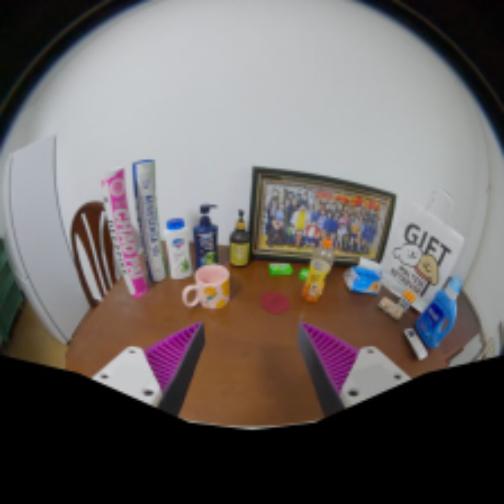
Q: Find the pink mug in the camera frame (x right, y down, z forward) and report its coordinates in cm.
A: (-13.8, 8.3, 58.9)
